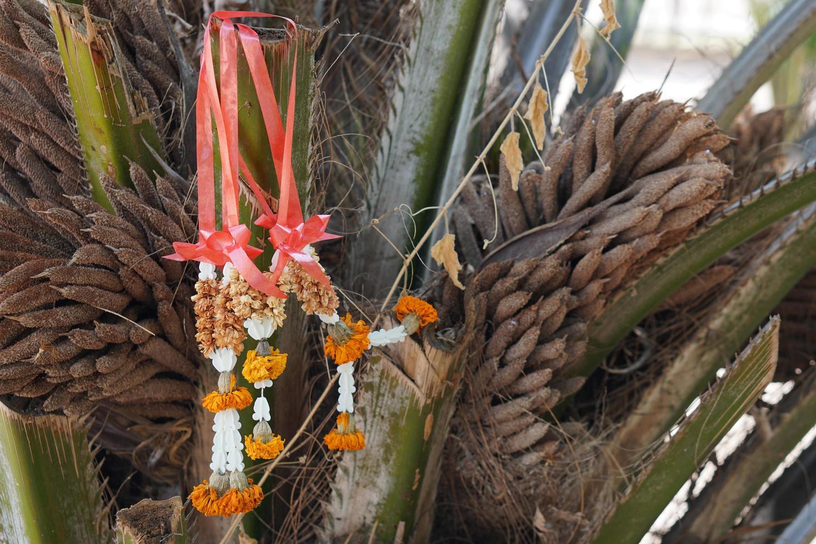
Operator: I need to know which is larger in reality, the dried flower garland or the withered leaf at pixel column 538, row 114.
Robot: the dried flower garland
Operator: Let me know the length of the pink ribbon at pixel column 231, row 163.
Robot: about 0.236m
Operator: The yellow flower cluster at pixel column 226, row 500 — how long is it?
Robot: about 0.062m
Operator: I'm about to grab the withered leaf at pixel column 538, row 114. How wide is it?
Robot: about 0.018m
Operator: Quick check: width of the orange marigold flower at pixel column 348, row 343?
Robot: about 0.042m
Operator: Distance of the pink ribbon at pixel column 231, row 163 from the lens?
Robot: about 0.927m
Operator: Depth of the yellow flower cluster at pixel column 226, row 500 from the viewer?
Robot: about 0.953m
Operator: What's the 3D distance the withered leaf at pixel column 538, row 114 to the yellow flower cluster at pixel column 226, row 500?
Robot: about 0.440m
